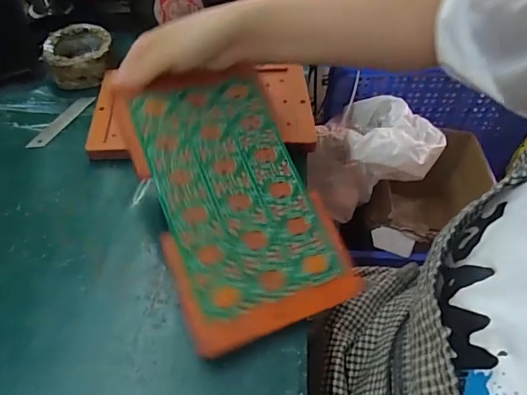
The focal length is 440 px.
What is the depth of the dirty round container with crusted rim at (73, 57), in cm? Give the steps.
Edge pixels: (42, 54), (112, 54)
Real size ~ 8.7 cm
Size in the image = 112 - 42 = 70 px
Distance from the camera = focal length * real size / size in the image = 440 * 8.7 / 70 = 54.7 cm
